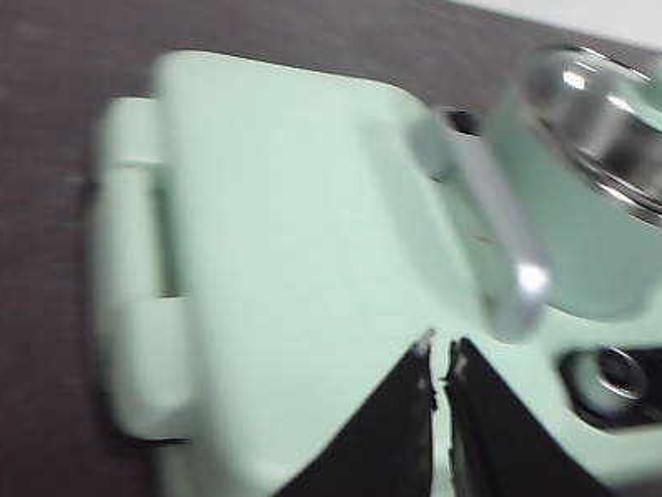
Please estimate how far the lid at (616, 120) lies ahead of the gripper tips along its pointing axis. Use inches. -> 12.8 inches
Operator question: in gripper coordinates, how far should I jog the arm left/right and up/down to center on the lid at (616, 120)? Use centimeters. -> right 10.2 centimeters / down 5.0 centimeters
